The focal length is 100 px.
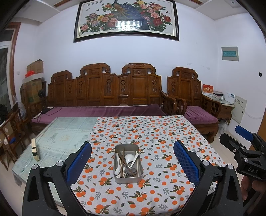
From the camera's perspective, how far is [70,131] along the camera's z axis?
27.79 inches

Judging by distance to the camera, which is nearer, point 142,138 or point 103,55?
point 142,138

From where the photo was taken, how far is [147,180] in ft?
1.235

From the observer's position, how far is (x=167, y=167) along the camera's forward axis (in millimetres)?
439

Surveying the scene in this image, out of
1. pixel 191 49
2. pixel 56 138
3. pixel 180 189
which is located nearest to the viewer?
pixel 180 189

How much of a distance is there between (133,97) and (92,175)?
1302mm

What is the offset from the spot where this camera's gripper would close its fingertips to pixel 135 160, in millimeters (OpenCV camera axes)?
(11, 198, 338)

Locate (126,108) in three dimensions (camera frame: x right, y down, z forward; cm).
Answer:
(-9.6, -5.8, 142.3)

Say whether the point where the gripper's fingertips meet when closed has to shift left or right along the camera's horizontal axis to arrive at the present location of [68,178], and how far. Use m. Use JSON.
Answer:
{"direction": "left", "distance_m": 0.049}

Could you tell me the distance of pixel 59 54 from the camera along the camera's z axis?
130.9 cm

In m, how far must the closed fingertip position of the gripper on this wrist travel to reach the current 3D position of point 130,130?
0.630

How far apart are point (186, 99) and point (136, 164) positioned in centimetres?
153.0

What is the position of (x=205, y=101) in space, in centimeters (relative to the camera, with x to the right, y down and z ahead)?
(124.8, -20.5, 142.0)

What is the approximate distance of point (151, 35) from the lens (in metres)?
1.279

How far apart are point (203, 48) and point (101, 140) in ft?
7.327

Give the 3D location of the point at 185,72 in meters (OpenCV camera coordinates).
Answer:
(0.903, -0.688, 1.486)

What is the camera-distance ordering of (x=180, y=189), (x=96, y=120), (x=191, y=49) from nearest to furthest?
(x=180, y=189), (x=96, y=120), (x=191, y=49)

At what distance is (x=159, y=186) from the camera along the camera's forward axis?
0.340 meters

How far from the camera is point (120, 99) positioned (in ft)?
5.095

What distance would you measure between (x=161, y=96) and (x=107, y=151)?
119.9cm

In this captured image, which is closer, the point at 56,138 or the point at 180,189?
the point at 180,189

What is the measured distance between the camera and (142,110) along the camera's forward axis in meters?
1.378

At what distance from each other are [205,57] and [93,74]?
2.095 meters

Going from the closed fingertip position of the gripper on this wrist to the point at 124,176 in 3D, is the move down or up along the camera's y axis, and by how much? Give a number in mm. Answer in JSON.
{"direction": "down", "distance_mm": 246}

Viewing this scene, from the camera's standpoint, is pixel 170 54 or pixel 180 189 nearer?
pixel 180 189

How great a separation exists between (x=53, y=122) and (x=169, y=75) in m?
1.752

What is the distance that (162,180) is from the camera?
372 millimetres
